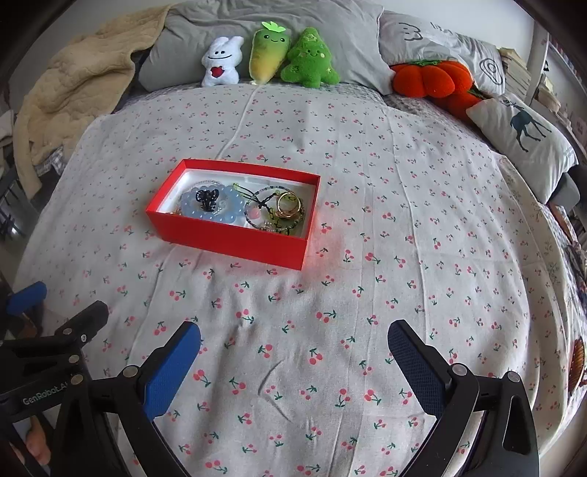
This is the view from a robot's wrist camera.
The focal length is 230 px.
The depth of point 225,248 is 23.4 cm.
Between point 237,265 and point 223,425, the more distant from the lens is point 237,265.
The z-distance from the camera to point 418,263 is 24.6 cm.
